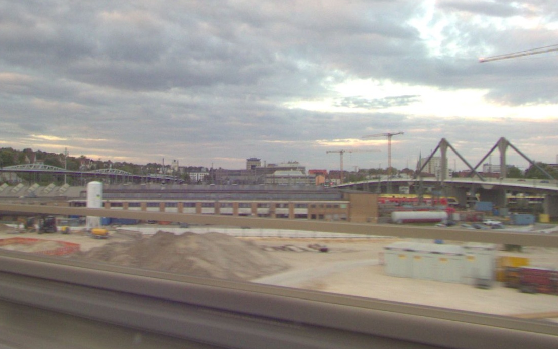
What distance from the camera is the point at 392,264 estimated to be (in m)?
53.5

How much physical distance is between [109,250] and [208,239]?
36.1 feet

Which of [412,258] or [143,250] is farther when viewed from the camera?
[412,258]

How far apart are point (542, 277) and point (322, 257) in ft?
86.7

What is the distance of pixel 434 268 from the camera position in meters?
51.7

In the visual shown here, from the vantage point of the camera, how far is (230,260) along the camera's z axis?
48.3 meters

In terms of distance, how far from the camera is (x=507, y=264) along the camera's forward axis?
2112 inches

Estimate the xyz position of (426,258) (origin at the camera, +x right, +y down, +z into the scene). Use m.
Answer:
(14.44, 7.97, 52.12)

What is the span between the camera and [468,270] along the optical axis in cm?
5050

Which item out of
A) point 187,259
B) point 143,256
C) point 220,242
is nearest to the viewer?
point 187,259

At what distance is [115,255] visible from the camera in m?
51.1

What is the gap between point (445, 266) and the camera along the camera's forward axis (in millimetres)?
51412

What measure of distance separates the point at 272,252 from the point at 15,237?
3843 cm

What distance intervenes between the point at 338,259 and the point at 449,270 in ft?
60.5

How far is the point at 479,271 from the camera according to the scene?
5004cm

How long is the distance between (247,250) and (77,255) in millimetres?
18803

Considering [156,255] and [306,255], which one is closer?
[156,255]

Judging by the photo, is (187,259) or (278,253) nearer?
(187,259)

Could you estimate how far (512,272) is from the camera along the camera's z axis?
162 ft

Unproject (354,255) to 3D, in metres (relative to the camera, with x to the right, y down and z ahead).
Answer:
(10.16, 10.80, 71.06)

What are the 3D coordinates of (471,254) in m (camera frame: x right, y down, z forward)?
(18.03, 7.27, 50.39)

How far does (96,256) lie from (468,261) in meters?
37.0

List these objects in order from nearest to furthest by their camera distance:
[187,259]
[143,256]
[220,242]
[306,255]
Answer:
[187,259]
[143,256]
[220,242]
[306,255]
